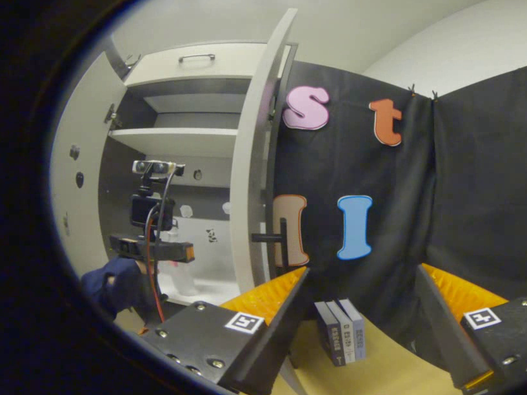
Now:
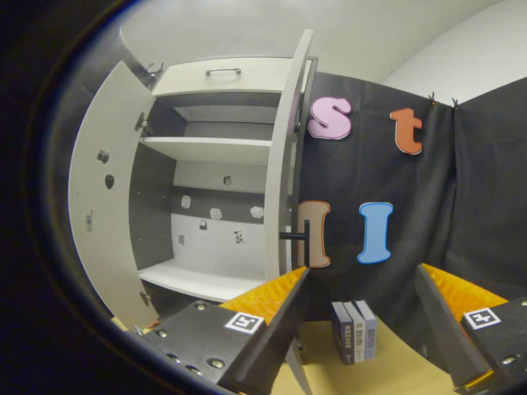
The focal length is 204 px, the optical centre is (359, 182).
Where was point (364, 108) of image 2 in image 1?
[343, 98]
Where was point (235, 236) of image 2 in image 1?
[208, 235]
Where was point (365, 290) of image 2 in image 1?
[346, 288]
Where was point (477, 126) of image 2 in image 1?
[458, 119]
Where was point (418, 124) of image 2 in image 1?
[397, 115]
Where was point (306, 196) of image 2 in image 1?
[281, 189]
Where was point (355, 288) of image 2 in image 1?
[337, 286]
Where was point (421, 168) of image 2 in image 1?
[400, 160]
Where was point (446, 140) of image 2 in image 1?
[425, 132]
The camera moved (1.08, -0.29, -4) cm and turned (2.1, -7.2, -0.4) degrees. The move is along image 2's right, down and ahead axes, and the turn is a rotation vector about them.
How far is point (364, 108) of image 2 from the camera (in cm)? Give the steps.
In image 1: (343, 98)
Lens distortion: too large to triangulate
Depth ~ 94.6 cm
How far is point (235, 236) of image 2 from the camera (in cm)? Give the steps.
In image 1: (208, 235)
Lens distortion: too large to triangulate
Depth ~ 65.9 cm
